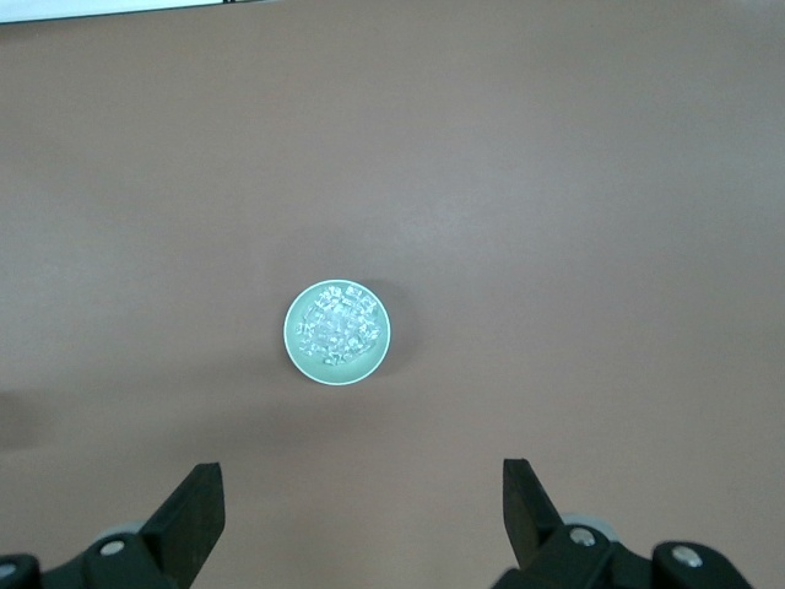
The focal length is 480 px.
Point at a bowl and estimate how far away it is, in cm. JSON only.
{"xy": [347, 373], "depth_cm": 61.7}
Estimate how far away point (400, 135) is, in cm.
63.9
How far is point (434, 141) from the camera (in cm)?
64.1
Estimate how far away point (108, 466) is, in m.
0.653
